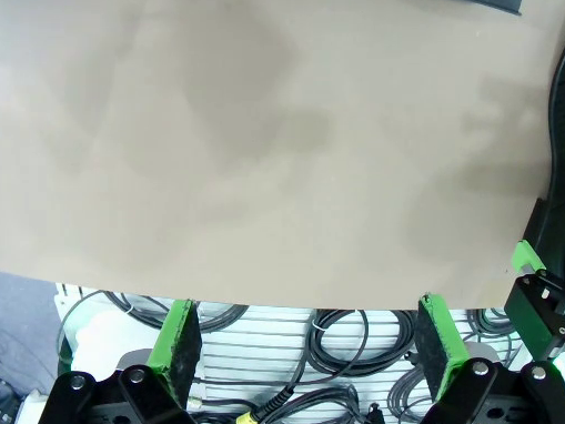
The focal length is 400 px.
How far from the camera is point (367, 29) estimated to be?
0.271 meters

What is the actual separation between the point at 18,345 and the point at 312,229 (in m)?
2.077

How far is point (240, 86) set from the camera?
0.291 meters

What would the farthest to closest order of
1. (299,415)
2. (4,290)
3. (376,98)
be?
(4,290) > (299,415) > (376,98)

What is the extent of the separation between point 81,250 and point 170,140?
151mm

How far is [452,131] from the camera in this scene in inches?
12.20

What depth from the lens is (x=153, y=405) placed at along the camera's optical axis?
0.085 m

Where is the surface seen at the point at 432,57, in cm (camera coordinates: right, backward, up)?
(11.6, -28.1, 12.0)

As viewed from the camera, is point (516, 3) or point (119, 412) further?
point (516, 3)

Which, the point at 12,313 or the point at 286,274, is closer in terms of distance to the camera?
the point at 286,274

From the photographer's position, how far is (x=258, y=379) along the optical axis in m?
0.652

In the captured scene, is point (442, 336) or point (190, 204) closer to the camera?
point (442, 336)

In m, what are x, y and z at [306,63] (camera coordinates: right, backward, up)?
(0.018, -0.284, 0.110)

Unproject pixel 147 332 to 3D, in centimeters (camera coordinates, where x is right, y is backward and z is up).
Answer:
(-20.1, -55.6, -18.0)

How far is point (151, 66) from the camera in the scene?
0.281 metres

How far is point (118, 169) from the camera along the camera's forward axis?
0.320 metres

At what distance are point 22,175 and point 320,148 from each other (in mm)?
274

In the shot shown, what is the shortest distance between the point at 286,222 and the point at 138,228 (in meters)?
0.134

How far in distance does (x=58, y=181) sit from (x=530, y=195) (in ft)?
1.459

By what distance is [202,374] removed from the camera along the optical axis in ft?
2.097

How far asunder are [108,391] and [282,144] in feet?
0.812

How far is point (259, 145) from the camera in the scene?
0.314m

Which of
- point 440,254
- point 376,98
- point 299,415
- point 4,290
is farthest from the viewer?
point 4,290
